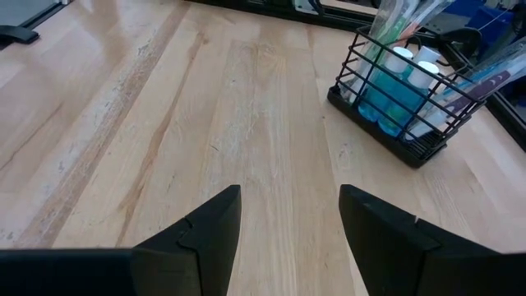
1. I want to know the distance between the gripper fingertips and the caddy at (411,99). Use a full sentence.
The distance from the fingertips to the caddy at (411,99) is 24.8cm.
